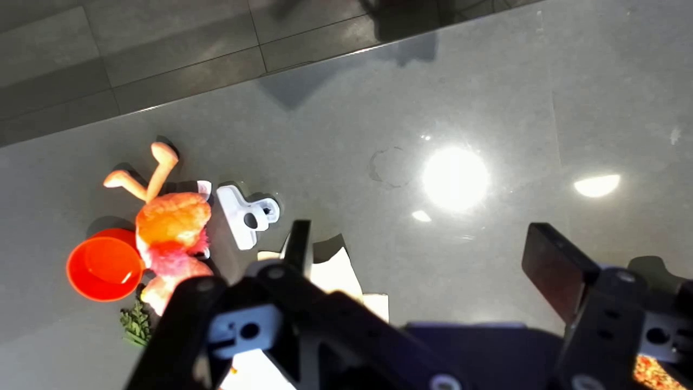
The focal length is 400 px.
Question: What distance is the surface at x=615, y=32 from the camera at? Round it. Don't use digits.
Answer: forty-two centimetres

Question: What distance is the surface at x=100, y=296 from the camera at? Round it. Don't use digits.
Answer: fifty-three centimetres

Question: What distance is the surface at x=432, y=130 from the camera at? Round it. Don't use digits.
Answer: forty-seven centimetres

Question: What distance is the surface at x=285, y=173 from the camera at? Round it. Don't use digits.
Answer: fifty-one centimetres

Question: What distance is the surface at x=578, y=157 from the camera at? Round it. Don't use digits.
Answer: forty-five centimetres

